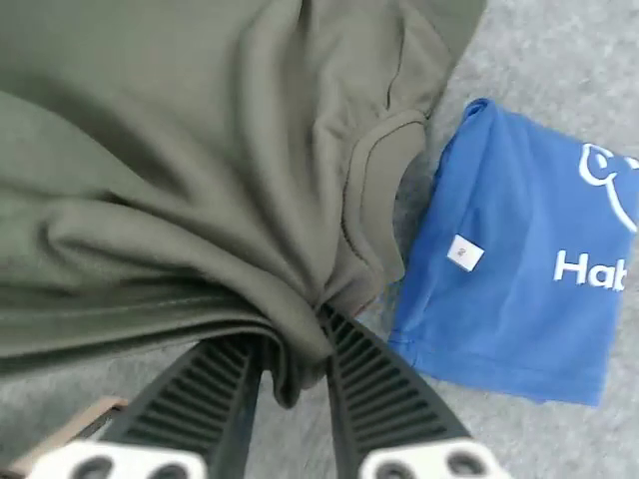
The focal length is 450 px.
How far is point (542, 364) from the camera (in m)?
0.273
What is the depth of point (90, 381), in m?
0.248
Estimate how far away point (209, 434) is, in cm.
8.4
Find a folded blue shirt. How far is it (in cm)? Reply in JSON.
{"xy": [520, 270], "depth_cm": 26.5}
